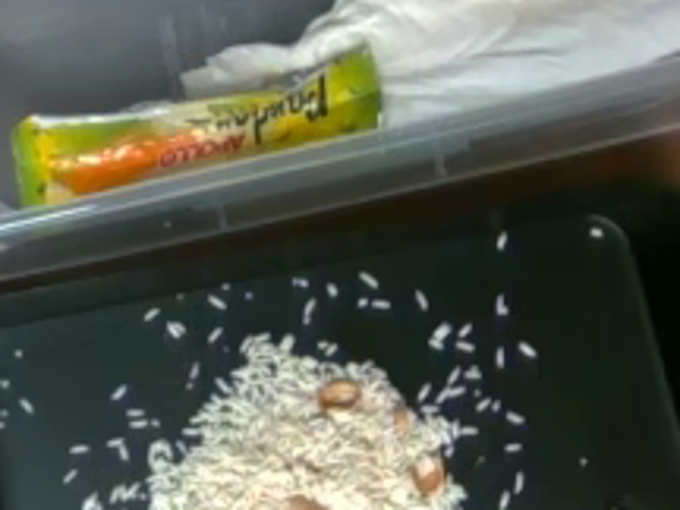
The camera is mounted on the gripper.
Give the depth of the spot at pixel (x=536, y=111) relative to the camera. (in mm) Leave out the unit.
376
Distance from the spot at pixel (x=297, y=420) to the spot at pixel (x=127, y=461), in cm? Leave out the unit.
6.4
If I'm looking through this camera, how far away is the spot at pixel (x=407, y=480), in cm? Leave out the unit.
38.9
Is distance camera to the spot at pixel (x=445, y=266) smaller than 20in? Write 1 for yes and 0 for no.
1
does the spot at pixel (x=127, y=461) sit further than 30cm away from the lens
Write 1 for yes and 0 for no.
1
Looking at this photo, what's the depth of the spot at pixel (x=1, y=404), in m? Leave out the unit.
0.374
